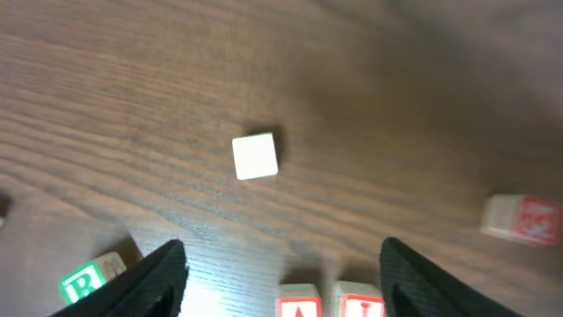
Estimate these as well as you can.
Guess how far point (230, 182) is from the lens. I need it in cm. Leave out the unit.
23.9
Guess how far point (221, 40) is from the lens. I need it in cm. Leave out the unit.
25.5
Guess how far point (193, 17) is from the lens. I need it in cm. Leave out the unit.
25.7
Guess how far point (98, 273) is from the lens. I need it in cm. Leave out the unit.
19.9
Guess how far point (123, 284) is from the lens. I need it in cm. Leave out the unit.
6.7
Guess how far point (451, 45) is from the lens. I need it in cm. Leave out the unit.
25.9
